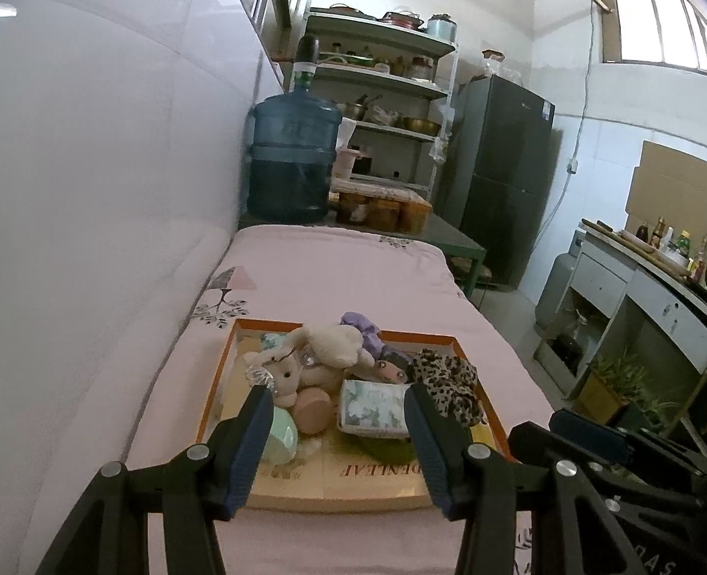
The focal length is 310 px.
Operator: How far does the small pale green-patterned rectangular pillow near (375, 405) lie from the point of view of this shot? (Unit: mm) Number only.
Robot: 260
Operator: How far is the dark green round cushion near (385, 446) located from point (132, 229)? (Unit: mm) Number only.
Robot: 328
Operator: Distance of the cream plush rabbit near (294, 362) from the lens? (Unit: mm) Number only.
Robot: 274
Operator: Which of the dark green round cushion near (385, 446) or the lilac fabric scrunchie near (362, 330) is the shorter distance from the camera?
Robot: dark green round cushion
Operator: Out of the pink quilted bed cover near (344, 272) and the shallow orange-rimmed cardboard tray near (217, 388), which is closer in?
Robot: shallow orange-rimmed cardboard tray
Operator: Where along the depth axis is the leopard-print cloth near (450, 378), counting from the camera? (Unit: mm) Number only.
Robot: 314
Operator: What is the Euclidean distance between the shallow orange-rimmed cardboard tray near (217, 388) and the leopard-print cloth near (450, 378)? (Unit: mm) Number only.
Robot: 245
